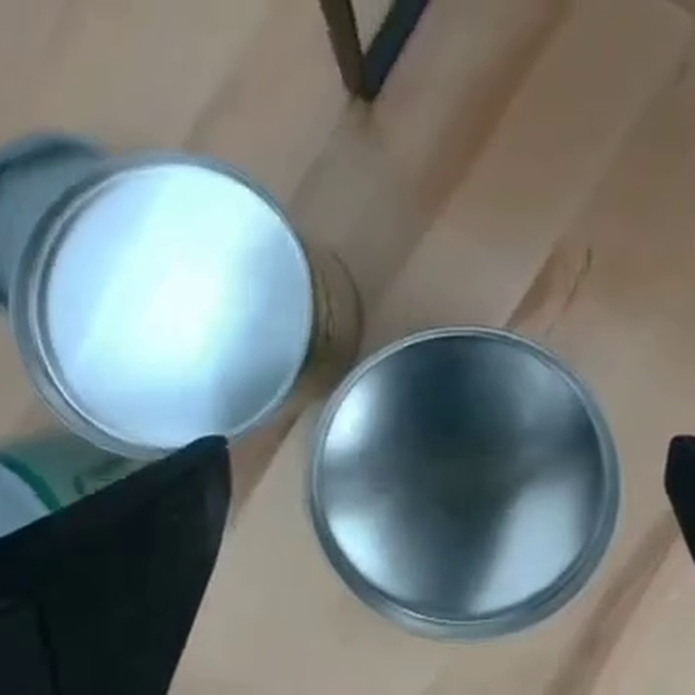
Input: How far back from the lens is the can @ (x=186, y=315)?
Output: 14.0 cm.
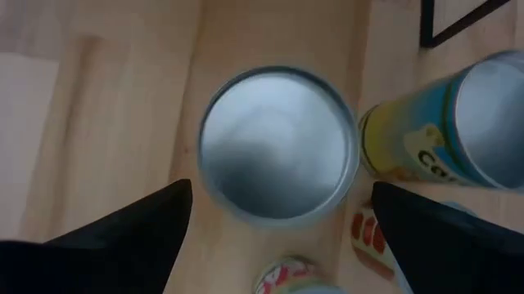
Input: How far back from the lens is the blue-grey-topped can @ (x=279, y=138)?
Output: 12.1 cm.
